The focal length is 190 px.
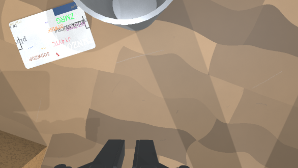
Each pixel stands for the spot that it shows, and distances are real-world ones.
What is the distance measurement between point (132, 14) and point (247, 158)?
0.725 ft

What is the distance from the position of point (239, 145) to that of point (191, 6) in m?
0.17

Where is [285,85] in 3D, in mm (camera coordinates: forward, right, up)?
(219, 160, -2)

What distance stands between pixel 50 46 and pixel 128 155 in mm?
159

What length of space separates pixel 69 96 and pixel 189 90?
143mm

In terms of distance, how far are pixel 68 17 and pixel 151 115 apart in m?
0.15

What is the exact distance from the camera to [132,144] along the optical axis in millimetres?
228

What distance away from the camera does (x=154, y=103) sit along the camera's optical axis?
0.726 ft

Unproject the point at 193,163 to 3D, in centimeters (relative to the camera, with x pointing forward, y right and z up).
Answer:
(23.1, 5.5, -10.0)

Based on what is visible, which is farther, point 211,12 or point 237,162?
point 237,162

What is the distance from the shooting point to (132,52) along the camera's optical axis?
8.41 inches

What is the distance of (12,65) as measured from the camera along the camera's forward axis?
21.5 centimetres

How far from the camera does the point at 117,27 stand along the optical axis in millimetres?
210

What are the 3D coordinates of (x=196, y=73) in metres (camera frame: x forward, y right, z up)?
(0.217, 0.055, 0.012)

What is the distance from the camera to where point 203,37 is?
0.21m

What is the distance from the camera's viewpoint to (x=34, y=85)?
21.8 cm

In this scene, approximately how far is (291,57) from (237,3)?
0.09 m

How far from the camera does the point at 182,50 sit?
0.700ft

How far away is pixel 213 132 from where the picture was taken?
0.23 meters
